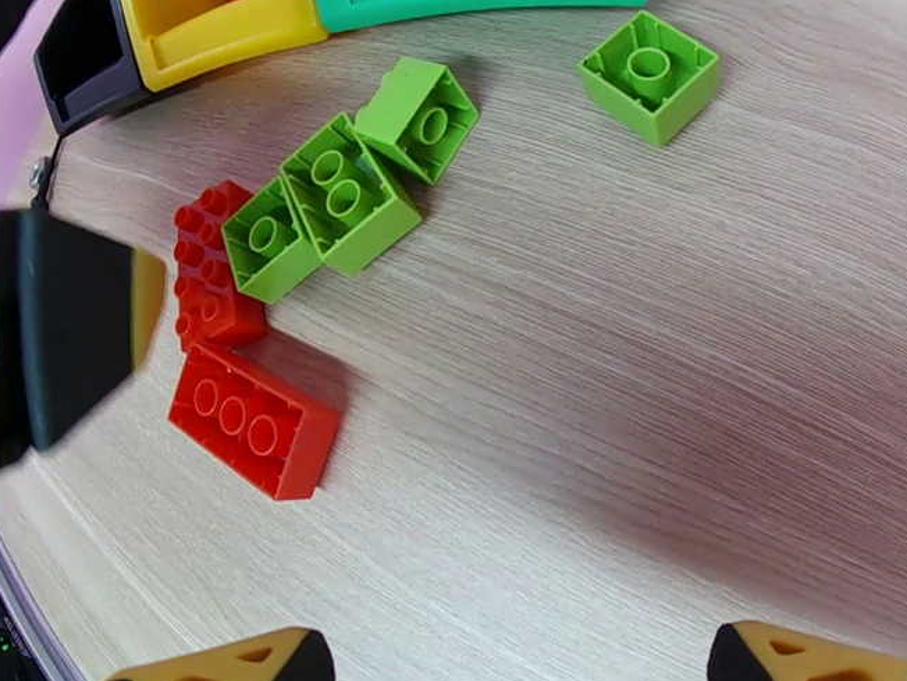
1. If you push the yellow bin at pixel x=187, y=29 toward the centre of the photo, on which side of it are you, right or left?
left
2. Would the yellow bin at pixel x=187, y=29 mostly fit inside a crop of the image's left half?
yes
